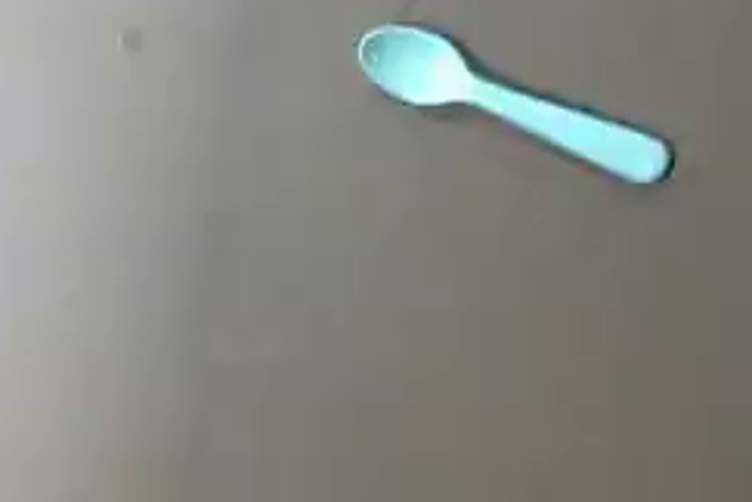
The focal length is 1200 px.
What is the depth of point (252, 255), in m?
0.603
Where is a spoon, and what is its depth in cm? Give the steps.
Position in the image: (410, 63)
Endpoints: (359, 46), (668, 154)
Span in the image = √((668 - 359)² + (154 - 46)²) = 327 px
Actual span ≈ 15.8 cm
Distance from the camera = focal length × actual span / span in the image = 1200 × 15.8 / 327 = 58.0 cm
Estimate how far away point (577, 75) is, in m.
0.573
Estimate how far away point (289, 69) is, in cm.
57.9
